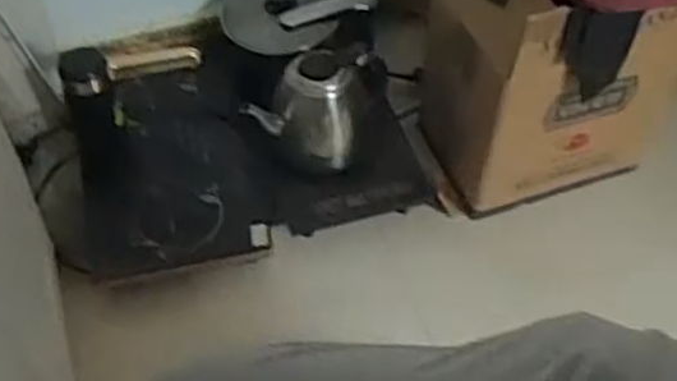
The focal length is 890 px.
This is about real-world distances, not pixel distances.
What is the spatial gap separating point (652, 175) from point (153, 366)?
76.2cm

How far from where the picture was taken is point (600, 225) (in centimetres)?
134.5

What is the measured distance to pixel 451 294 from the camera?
1282 mm

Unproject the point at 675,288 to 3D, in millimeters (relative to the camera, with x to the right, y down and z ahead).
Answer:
(517, 151, 1405)

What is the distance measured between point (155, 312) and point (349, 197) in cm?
30.0

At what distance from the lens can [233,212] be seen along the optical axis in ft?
3.840

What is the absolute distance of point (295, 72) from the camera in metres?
1.153

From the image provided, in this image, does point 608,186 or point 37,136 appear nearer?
point 37,136

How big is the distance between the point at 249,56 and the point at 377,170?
0.795 feet

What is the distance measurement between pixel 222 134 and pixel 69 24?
0.804m

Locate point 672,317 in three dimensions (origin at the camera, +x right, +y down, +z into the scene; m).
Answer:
(0.518, 0.198, 1.418)

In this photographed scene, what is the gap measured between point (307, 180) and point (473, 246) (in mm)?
263

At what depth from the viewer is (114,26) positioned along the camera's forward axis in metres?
1.884

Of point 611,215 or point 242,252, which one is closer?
point 242,252

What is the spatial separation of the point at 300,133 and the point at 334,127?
0.177 feet

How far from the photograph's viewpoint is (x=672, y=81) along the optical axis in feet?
3.836

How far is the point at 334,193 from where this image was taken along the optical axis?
1211 millimetres

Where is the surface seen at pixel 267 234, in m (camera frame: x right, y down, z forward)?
(-0.092, 0.057, 1.146)

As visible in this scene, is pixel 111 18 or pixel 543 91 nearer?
pixel 543 91

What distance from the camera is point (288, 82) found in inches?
45.80

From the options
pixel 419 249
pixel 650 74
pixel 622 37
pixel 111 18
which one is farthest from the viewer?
pixel 111 18

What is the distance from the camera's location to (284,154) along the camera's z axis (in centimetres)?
121.5

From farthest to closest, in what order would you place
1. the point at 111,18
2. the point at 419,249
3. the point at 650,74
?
the point at 111,18, the point at 419,249, the point at 650,74
